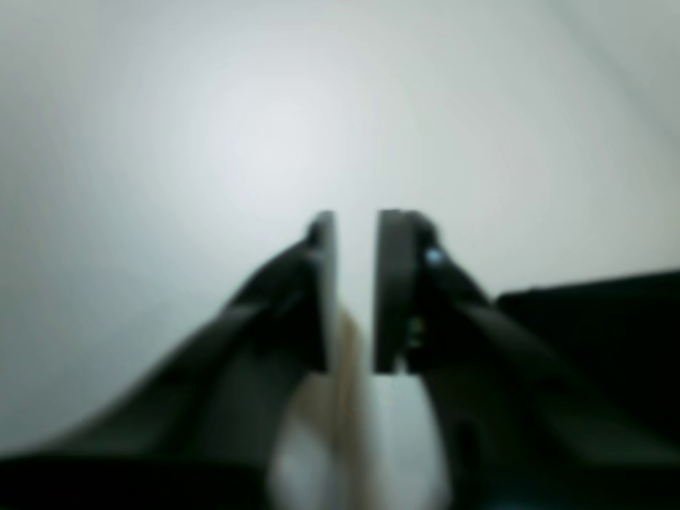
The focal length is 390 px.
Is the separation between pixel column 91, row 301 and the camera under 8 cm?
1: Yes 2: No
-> 2: No
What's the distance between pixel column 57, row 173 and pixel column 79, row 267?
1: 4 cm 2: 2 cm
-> 1: 4 cm
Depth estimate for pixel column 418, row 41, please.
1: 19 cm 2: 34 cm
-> 1: 19 cm
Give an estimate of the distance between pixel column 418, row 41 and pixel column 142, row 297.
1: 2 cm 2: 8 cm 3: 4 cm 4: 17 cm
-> 4: 17 cm
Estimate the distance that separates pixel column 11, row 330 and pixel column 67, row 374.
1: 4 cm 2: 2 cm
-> 2: 2 cm
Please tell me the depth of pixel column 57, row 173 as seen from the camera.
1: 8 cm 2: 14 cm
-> 2: 14 cm
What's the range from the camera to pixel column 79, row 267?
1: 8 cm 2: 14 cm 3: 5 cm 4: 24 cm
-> 2: 14 cm
